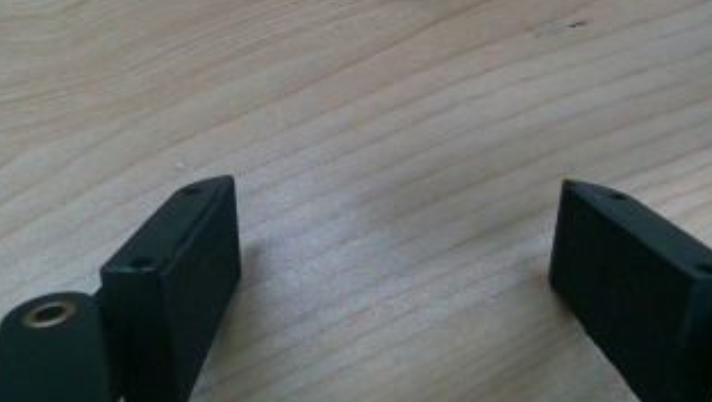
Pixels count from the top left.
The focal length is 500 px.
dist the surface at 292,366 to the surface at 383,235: 1.3in
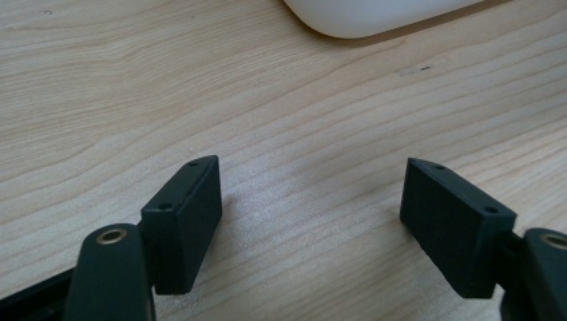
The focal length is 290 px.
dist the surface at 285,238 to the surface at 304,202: 0.6in
